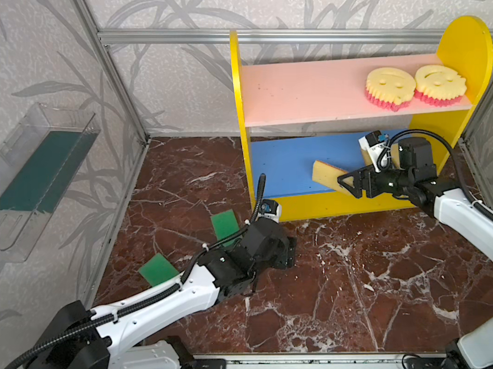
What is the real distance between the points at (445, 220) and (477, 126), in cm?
73.5
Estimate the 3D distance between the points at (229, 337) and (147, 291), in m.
0.391
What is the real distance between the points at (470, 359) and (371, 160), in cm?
42.8
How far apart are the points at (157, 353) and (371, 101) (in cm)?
63.5
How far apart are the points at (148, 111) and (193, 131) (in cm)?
16.9
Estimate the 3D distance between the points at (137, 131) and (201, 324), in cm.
73.0
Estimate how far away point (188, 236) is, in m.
0.984
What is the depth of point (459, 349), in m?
0.657
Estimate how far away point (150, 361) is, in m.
0.571
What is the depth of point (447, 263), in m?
0.933
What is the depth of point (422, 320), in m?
0.837
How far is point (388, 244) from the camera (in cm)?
96.9
